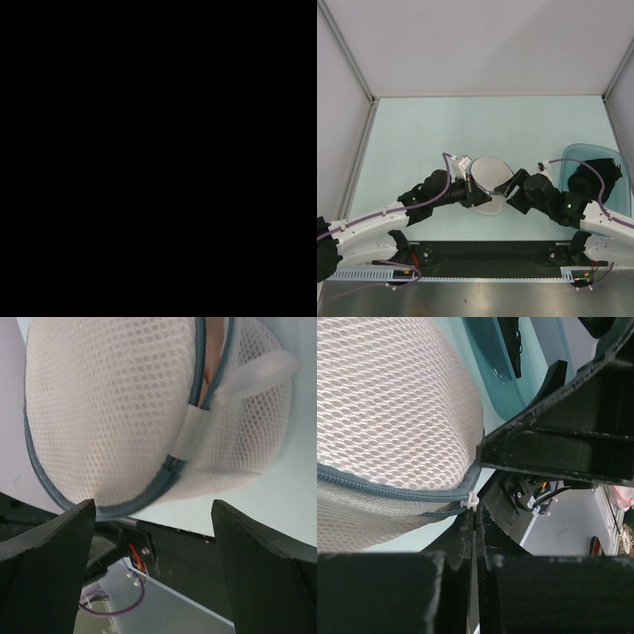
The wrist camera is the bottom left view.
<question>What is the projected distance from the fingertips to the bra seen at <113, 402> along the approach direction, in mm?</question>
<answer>35 mm.</answer>
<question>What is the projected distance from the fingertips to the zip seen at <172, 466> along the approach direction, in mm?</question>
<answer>9 mm.</answer>
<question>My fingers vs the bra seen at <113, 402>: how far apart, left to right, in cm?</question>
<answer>Left by 2.1 cm.</answer>
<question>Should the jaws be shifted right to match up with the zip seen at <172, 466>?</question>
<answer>Yes.</answer>
